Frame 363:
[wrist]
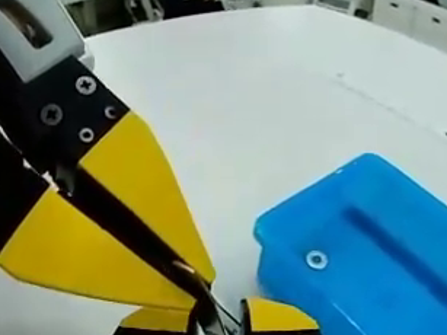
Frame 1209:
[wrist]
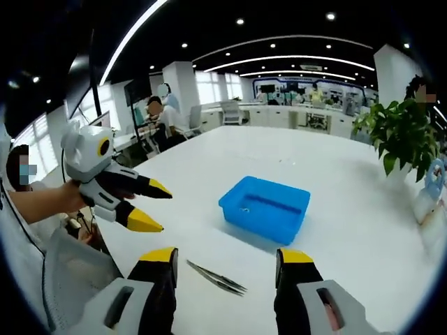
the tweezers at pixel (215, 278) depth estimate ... 20.8 cm
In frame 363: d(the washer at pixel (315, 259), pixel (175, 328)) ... 15.1 cm
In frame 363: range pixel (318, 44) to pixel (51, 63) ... 62.2 cm
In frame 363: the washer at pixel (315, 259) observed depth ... 20.7 cm
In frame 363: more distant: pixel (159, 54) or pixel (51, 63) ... pixel (159, 54)
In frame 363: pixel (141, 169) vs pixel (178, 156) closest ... pixel (141, 169)
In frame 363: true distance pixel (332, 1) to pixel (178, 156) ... 267.8 cm
